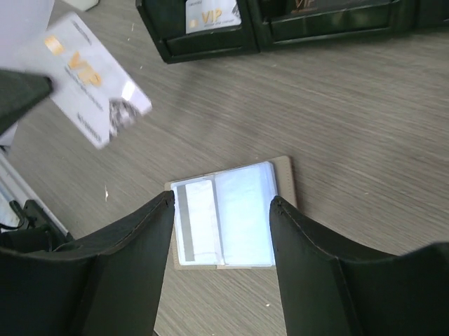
The span of the thin whitish credit card at (95,92) from edge to edge is 54 mm.
End to end, the thin whitish credit card at (95,92) spans about 85 mm.
The depth of the thin whitish credit card at (95,92) is 199 mm.
